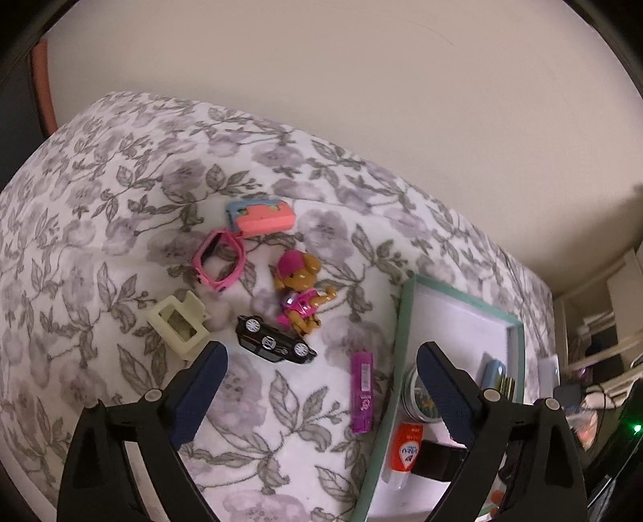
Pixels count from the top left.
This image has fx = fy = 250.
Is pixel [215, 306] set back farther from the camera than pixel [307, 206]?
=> no
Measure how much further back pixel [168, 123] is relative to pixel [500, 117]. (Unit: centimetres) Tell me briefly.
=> Just about 7.0 cm.
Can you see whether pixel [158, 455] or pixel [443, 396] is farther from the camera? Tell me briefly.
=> Pixel [443, 396], it's more distant.
